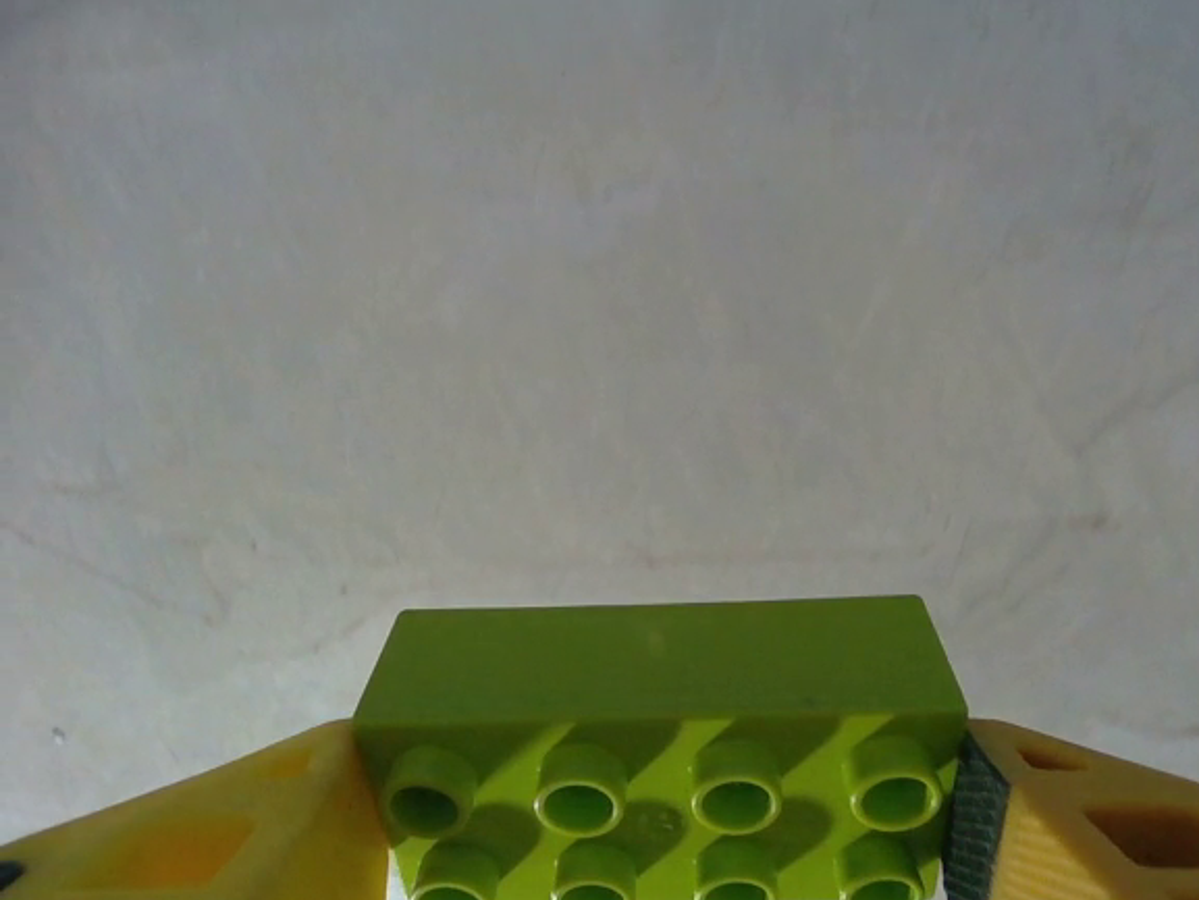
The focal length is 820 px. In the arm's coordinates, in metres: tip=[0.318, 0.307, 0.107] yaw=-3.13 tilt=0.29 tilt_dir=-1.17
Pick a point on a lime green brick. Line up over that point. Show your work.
Lime green brick: pixel (661, 774)
Where the gripper would land: (668, 772)
Gap right in the image ≈ 0.000 m
Gap up in the image ≈ 0.004 m
Image right, in the arm's axes = (cos(yaw), sin(yaw)) = (cos(-3.13), sin(-3.13)) = (-1.000, -0.012)
Image up, in the arm's axes = (-sin(yaw), cos(yaw)) = (0.012, -1.000)
Move = gap right × image right + gap up × image up = 0.000 × (-1.000, -0.012) + 0.004 × (0.012, -1.000) = (0.000, -0.004) m
Goal = tip + move = (0.318, 0.307) + (0.000, -0.004) = (0.318, 0.303) m
Length of the move = √(0.000² + (-0.004)²) = 0.004 m
Lined up to begin with (within 0.02 m)? 0.004 < 0.02, so yes
